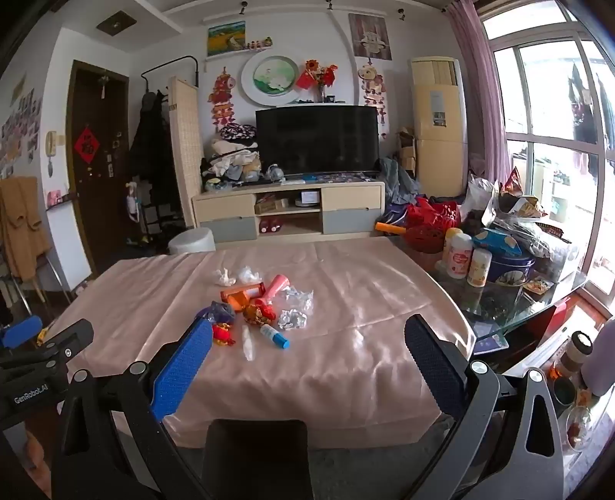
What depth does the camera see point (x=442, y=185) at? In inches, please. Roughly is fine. About 67 inches from the camera.
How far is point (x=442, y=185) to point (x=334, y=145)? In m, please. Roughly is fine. roughly 1.00 meters
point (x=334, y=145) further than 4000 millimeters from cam nope
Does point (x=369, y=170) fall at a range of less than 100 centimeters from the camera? nope
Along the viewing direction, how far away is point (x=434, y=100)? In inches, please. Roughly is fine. Roughly 58 inches from the viewpoint.
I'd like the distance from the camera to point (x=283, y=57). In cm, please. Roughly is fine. The camera is 166 centimeters from point (x=283, y=57).
